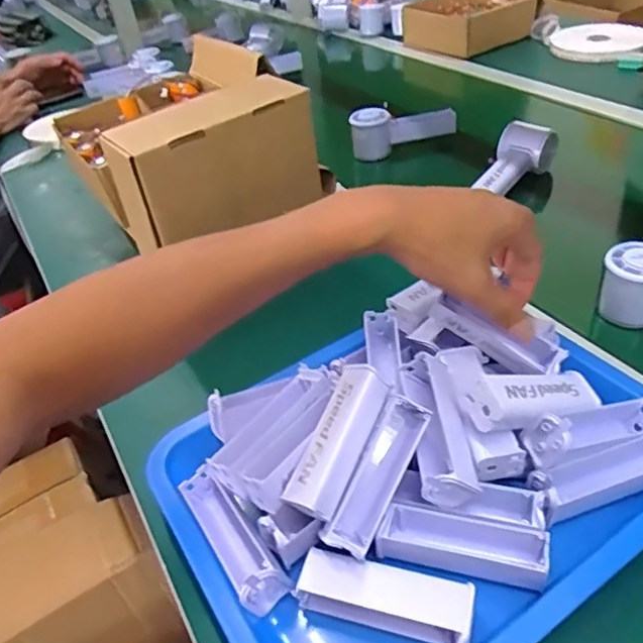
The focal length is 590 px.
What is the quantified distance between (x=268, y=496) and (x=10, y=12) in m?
2.628

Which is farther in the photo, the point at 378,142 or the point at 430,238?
the point at 378,142

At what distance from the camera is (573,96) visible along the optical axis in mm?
1101

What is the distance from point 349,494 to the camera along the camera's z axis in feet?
1.211

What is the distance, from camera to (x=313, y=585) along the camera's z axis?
0.356m

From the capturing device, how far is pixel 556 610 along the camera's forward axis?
1.055 ft

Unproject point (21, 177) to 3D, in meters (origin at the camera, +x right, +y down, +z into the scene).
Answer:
(-0.530, -0.255, 1.042)

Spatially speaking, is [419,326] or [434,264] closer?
[434,264]

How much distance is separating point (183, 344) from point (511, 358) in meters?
0.247

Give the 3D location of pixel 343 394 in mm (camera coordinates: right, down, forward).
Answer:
(15, 49, 395)

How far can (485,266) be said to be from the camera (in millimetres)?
386

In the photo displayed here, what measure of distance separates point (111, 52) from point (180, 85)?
0.940 metres

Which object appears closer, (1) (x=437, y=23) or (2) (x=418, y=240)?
(2) (x=418, y=240)

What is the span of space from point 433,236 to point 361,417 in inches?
4.91

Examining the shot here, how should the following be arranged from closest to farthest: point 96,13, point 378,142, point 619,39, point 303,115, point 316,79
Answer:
point 303,115
point 378,142
point 619,39
point 316,79
point 96,13

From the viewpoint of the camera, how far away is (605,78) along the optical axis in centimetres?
107.3

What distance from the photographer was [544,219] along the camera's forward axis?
2003mm

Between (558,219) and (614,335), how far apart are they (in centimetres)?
153.0

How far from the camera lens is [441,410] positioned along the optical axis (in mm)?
393

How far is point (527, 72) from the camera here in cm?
119.6

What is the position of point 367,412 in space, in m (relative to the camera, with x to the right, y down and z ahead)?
(0.030, 0.059, 0.386)

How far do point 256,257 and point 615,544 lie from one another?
0.272 metres

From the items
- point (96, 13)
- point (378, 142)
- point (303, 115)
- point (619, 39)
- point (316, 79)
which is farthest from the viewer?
point (96, 13)
